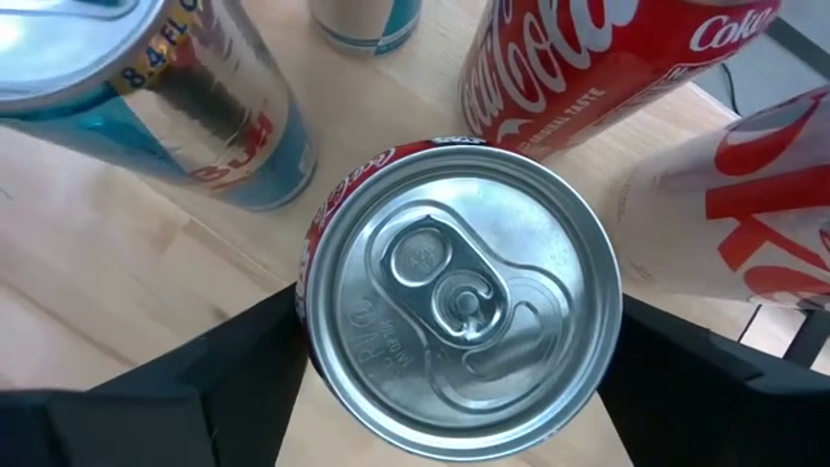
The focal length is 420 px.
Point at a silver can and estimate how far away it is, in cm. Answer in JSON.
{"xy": [367, 26], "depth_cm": 17.5}
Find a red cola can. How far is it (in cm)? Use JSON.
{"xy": [719, 227], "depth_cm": 12.8}
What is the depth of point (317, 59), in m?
0.201
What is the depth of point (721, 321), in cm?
20.3
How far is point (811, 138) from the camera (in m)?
0.102
